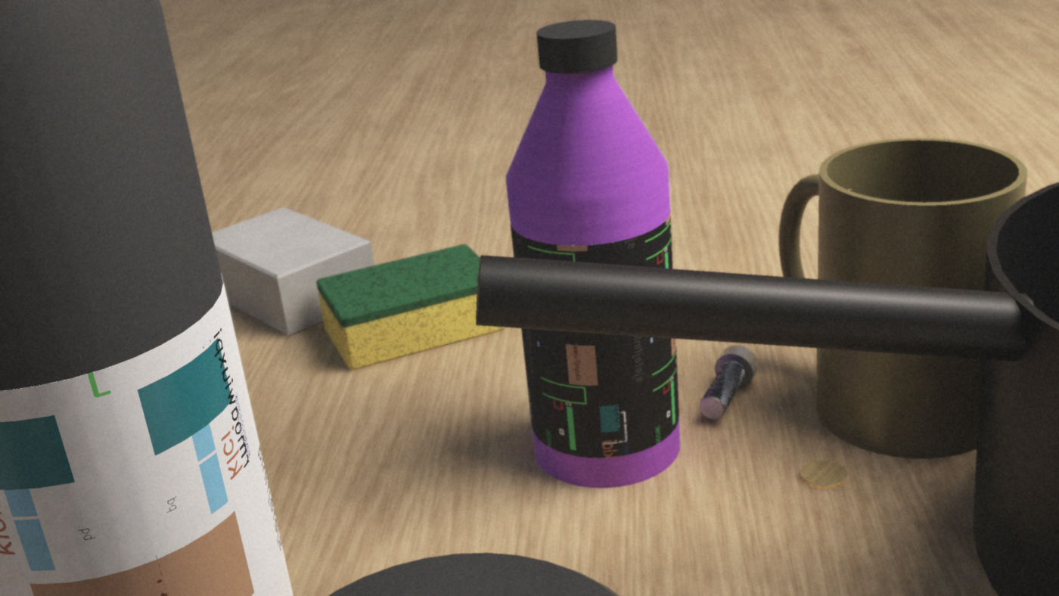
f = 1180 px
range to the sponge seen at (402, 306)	61 centimeters
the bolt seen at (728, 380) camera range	54 centimeters
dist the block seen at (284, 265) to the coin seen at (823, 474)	32 centimeters
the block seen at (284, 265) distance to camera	65 centimeters
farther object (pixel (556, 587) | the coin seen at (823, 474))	The coin seen at (823, 474)
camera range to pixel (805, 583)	43 centimeters
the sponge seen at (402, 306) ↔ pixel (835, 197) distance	23 centimeters
